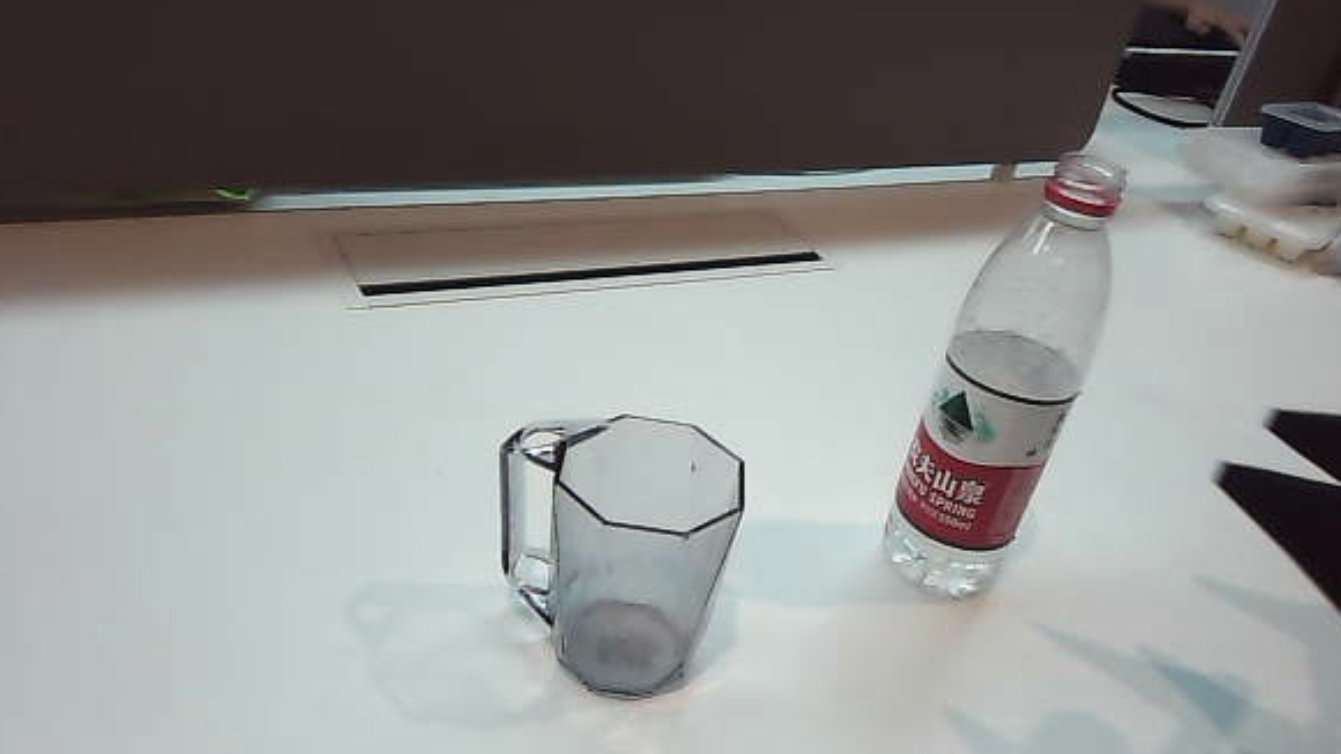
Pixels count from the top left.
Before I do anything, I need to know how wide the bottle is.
6 cm
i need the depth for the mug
47 cm
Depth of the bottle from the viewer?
47 cm
